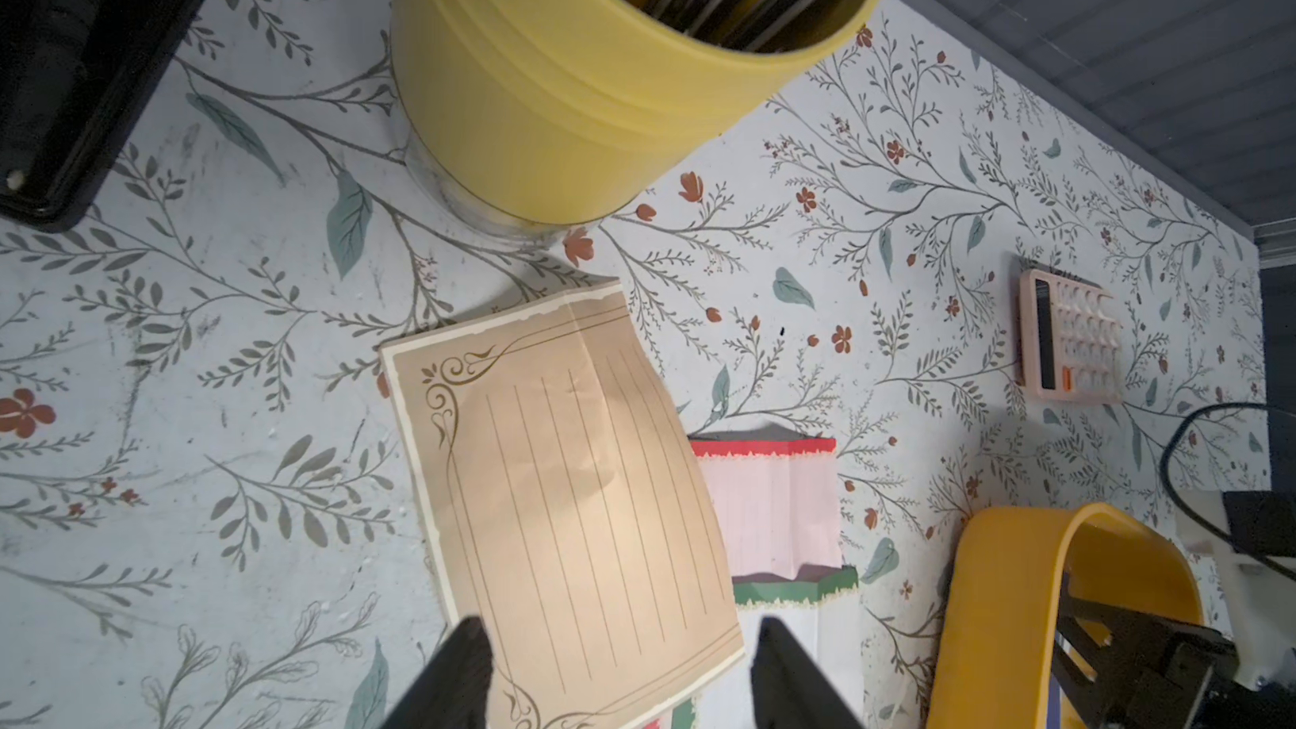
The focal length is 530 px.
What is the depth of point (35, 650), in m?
0.165
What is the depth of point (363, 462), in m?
0.208
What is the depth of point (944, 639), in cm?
31.8
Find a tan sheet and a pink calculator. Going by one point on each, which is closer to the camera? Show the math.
Tan sheet: pixel (574, 509), depth ≈ 23.2 cm
Pink calculator: pixel (1067, 335), depth ≈ 38.8 cm
Depths: 23.2 < 38.8
Closer to the camera: tan sheet
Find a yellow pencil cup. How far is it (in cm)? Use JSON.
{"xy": [557, 74], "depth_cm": 11.3}
